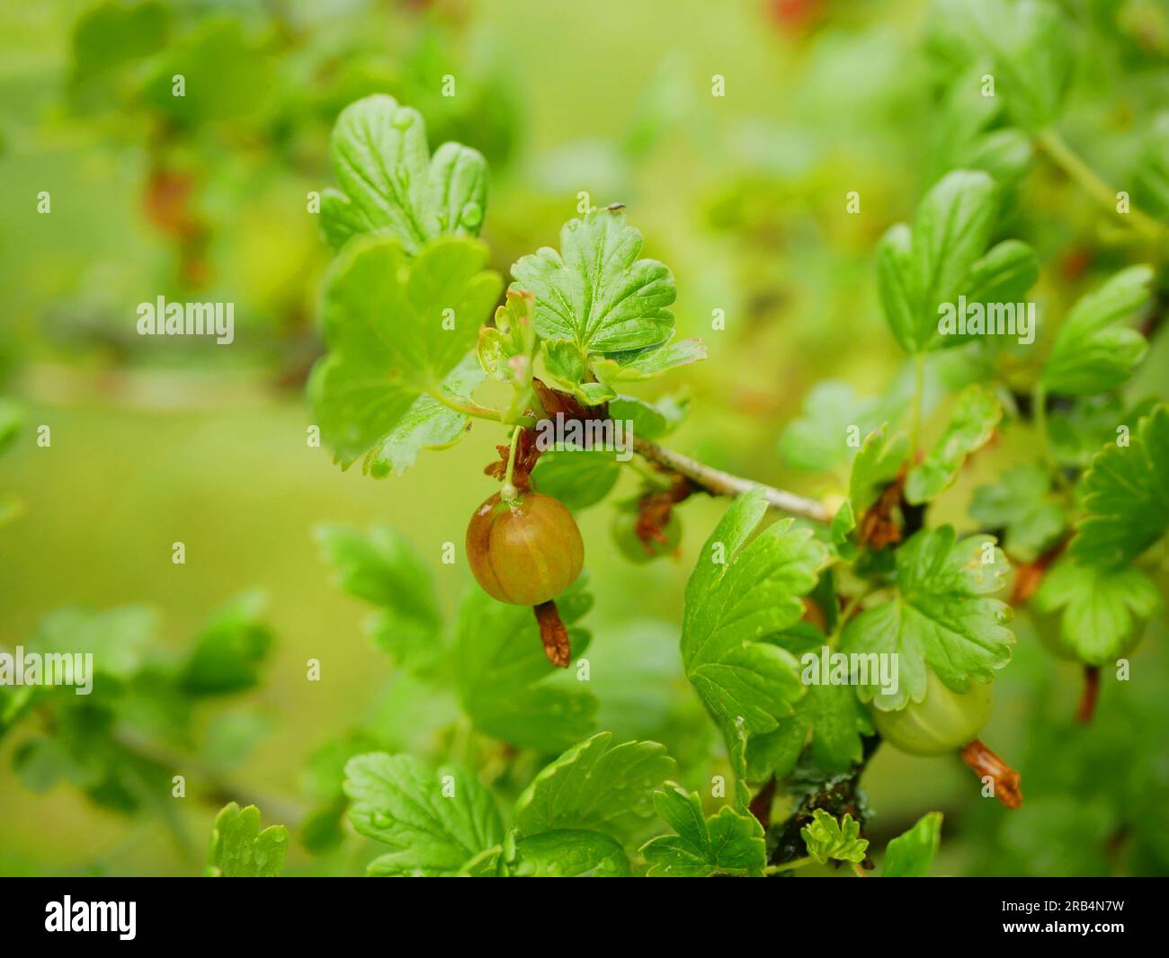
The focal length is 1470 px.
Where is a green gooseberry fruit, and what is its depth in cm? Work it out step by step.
Position in the image: (524, 548)
Edges: (467, 530), (583, 565)
Size in the image = sqrt((583 - 467)^2 + (565 - 530)^2) = 121 px
Actual size: about 1.5 cm
Distance from the camera = focal length * actual size / size in the image = 1470 * 1.5 / 121 = 18.2 cm
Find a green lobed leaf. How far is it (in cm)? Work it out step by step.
Position in the image: (745, 617)
Edges: (728, 746), (761, 495)
Size in the image = sqrt((761 - 728)^2 + (746 - 495)^2) = 253 px
Actual size: about 3.1 cm
Distance from the camera = focal length * actual size / size in the image = 1470 * 3.1 / 253 = 18.0 cm
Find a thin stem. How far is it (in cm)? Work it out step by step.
Position in the image: (729, 482)
Edges: (634, 447), (830, 518)
Size in the image = sqrt((830 - 634)^2 + (518 - 447)^2) = 208 px
Actual size: about 2.8 cm
Distance from the camera = focal length * actual size / size in the image = 1470 * 2.8 / 208 = 19.8 cm
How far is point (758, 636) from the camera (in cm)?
17.9
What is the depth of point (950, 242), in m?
0.206
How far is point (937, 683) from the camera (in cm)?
19.2
